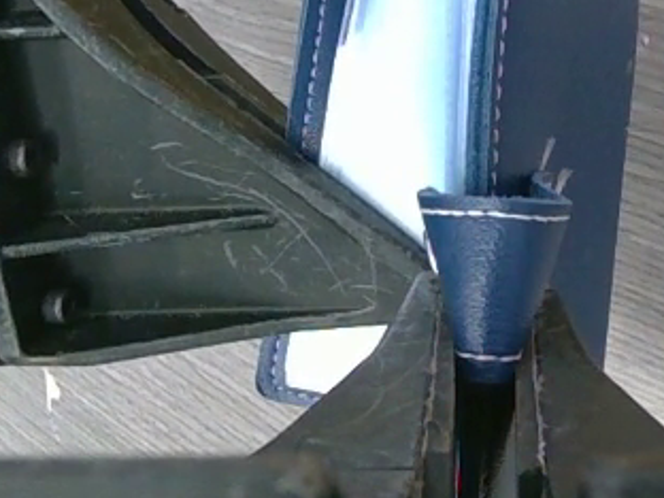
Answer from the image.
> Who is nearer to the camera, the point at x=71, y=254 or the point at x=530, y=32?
the point at x=530, y=32
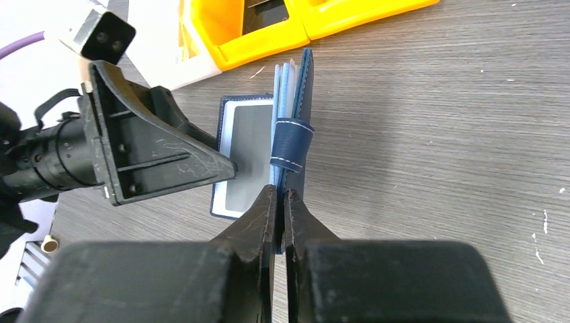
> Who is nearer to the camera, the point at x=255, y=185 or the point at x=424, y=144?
the point at x=255, y=185
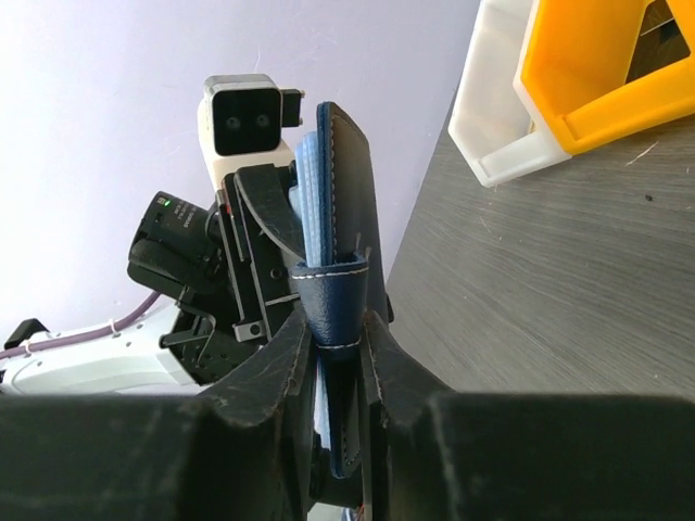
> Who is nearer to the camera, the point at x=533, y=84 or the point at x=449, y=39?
the point at x=533, y=84
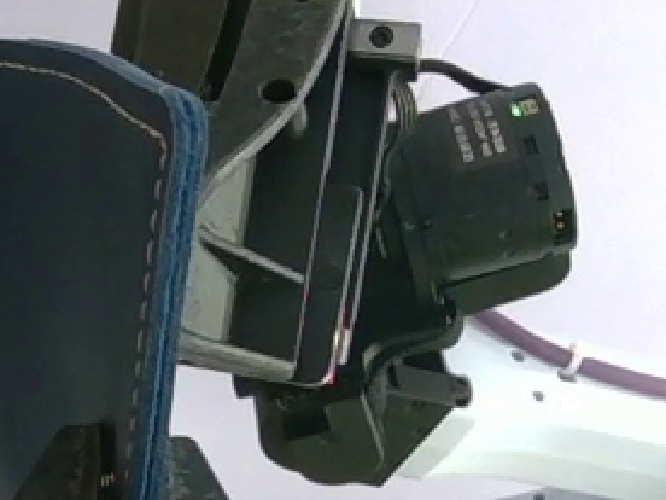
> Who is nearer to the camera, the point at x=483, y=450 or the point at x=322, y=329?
the point at x=322, y=329
